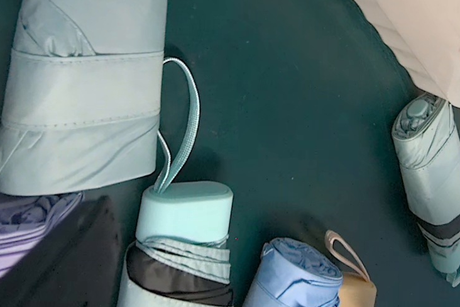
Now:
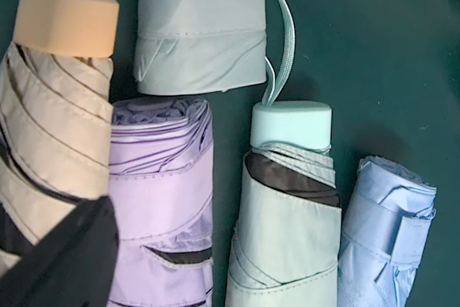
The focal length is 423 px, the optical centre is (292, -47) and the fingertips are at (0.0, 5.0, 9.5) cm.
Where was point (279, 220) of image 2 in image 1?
out of view
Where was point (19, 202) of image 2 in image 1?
out of view
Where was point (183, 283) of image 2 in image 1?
out of view
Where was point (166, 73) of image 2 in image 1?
[27, 170]
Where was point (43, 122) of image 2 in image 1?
out of view
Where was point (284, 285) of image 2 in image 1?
out of view
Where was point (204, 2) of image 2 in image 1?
[82, 88]
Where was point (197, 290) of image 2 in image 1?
out of view
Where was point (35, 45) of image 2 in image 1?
out of view
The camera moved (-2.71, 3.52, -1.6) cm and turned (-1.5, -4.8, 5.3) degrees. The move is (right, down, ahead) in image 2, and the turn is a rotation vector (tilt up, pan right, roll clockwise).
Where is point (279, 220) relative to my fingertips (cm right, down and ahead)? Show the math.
Match in image 1: out of view, so can't triangulate
Depth ≈ 23.7 cm
Right of the camera ≈ -0.7 cm
Down from the camera ≈ 13.9 cm
From the fingertips = (right, down, depth) − fingertips = (-0.7, 13.9, 23.7) − (0.0, 5.0, 9.5) = (-0.7, 8.9, 14.2) cm
Between the fingers? no
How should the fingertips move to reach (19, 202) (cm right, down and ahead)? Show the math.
Match in image 1: out of view, so can't triangulate
Depth ≈ 15.8 cm
Right of the camera ≈ -10.2 cm
Down from the camera ≈ 8.7 cm
From the fingertips = (right, down, depth) − fingertips = (-10.2, 8.7, 15.8) − (0.0, 5.0, 9.5) = (-10.2, 3.7, 6.3) cm
Between the fingers? no
